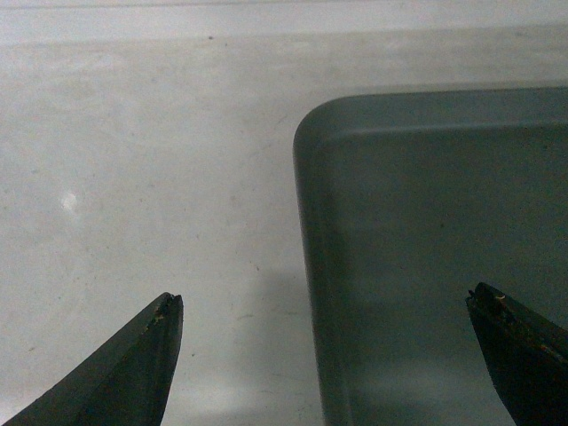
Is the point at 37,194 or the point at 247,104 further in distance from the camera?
the point at 247,104

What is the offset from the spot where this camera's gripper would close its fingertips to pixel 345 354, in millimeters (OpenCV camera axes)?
(10, 23, 21)

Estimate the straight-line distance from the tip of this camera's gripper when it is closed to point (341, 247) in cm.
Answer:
5.0

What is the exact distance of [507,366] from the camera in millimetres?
85

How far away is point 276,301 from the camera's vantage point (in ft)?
0.455

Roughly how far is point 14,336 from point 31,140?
0.356 ft

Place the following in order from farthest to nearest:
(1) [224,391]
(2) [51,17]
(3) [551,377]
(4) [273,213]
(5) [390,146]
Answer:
(2) [51,17]
(5) [390,146]
(4) [273,213]
(1) [224,391]
(3) [551,377]

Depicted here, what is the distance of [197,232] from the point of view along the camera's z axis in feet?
0.514

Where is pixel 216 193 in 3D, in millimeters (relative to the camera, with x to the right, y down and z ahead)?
(-34, -13, 169)

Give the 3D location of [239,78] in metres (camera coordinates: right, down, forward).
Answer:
(-0.030, -0.084, 0.213)

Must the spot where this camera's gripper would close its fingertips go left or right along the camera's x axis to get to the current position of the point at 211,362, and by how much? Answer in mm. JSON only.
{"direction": "left", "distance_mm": 40}

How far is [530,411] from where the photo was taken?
7.9 cm

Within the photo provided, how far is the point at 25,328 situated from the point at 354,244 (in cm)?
13.3

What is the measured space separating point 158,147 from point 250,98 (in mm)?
58

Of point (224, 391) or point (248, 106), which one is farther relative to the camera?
point (248, 106)

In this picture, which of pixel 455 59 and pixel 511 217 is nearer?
pixel 511 217

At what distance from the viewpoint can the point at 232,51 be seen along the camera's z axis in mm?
228

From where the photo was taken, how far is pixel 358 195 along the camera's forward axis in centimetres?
16.3

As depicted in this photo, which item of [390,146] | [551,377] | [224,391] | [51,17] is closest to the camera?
[551,377]

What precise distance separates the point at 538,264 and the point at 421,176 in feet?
0.212

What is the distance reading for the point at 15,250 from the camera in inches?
6.42

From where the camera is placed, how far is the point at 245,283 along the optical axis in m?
0.144

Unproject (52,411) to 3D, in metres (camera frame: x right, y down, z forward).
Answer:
(-0.041, 0.033, 0.062)

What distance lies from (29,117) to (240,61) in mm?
124

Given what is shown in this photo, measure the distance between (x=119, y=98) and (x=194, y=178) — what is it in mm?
76

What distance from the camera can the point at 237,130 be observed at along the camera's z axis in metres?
0.191

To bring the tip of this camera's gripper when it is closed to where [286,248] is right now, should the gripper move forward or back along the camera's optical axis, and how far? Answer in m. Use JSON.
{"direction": "forward", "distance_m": 0.051}
